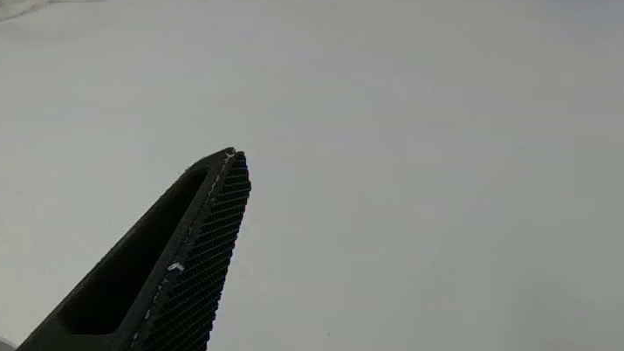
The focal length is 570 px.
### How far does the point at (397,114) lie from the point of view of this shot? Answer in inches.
13.3

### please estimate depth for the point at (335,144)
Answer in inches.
12.8

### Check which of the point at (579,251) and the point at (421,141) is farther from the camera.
point at (421,141)

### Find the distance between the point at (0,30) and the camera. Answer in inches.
18.7

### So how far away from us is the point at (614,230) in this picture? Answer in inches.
9.9

